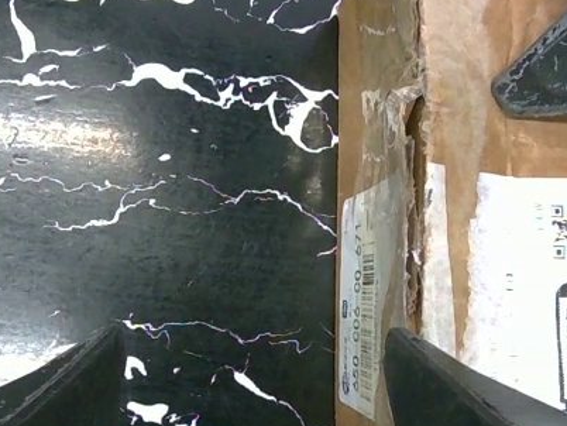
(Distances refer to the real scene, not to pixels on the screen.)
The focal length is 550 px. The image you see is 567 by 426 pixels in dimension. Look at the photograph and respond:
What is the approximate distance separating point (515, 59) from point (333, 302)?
0.342ft

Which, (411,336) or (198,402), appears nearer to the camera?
(411,336)

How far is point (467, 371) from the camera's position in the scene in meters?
0.107

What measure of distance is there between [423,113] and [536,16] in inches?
1.90

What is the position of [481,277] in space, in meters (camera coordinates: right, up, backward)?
(0.054, -0.018, -0.151)

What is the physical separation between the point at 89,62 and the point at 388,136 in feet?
0.377

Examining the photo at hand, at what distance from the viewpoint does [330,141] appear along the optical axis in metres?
0.224

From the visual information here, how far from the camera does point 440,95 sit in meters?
0.156

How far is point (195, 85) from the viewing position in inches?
8.44

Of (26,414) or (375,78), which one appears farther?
(375,78)

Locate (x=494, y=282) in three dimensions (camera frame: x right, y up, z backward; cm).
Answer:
(5.7, -1.9, -15.2)

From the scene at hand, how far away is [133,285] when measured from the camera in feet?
0.651

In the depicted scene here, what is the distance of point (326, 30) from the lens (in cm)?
23.0

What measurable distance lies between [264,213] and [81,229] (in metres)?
0.068

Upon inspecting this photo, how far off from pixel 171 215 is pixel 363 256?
72mm

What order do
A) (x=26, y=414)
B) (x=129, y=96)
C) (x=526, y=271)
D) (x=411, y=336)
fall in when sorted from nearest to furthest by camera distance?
(x=26, y=414) < (x=411, y=336) < (x=526, y=271) < (x=129, y=96)

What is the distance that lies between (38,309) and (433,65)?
5.95 inches

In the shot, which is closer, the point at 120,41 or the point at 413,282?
the point at 413,282

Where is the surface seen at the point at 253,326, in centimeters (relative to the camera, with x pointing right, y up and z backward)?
(-1.2, -4.3, -20.6)

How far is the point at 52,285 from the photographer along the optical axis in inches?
7.56

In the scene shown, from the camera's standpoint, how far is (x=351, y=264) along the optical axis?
198mm

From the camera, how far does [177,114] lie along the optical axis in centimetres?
21.1

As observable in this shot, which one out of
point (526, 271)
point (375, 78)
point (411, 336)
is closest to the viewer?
point (411, 336)
